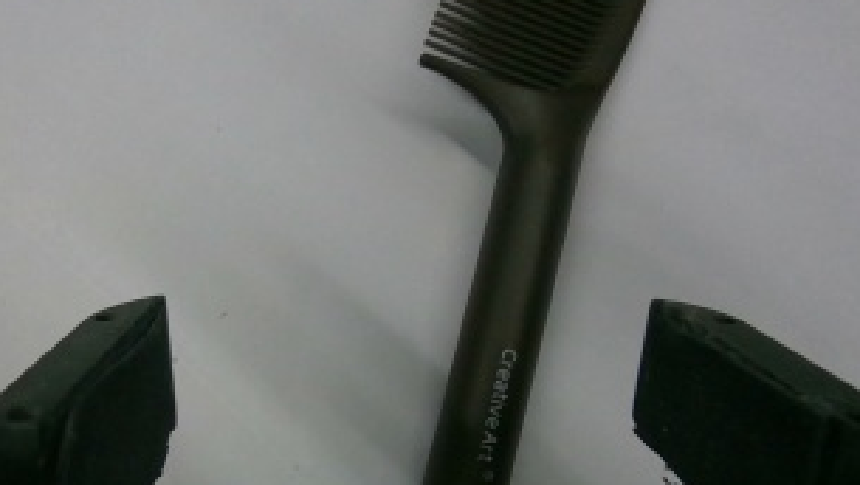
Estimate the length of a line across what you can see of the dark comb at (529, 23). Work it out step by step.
Actual span ≈ 5.2 cm
Endpoints: (432, 23), (633, 23)
Span in the image = 633 − 432 = 201 px
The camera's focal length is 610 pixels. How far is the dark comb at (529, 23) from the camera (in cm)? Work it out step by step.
Depth = focal length × actual span ÷ span in the image = 610 × 5.2 ÷ 201 = 15.8 cm
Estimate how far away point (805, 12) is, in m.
0.158
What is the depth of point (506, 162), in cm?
15.2
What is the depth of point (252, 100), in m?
0.166
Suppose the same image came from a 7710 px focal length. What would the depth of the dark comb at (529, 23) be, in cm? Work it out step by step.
Depth = focal length × actual span ÷ span in the image = 7710 × 5.2 ÷ 201 = 199.5 cm
